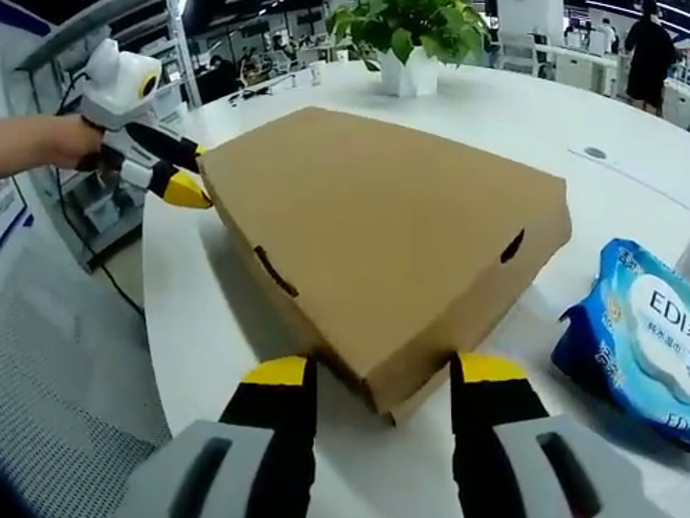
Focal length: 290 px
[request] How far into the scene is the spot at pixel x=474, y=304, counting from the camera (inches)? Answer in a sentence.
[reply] The distance between the lens and the spot at pixel x=474, y=304 is 3.9 in.
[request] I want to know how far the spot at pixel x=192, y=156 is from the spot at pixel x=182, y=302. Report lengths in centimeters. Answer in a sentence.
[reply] The spot at pixel x=192, y=156 and the spot at pixel x=182, y=302 are 15.7 cm apart.
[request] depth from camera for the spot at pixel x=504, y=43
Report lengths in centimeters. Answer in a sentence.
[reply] The spot at pixel x=504, y=43 is at a depth of 217.1 cm.
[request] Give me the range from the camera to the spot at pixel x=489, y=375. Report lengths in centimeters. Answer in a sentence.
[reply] Relative to the camera, the spot at pixel x=489, y=375 sits at a depth of 8.5 cm.
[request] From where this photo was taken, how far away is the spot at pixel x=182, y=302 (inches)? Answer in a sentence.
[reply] From where the picture was taken, the spot at pixel x=182, y=302 is about 9.9 in away.
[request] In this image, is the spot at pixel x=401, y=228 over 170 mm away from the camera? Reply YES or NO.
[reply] NO
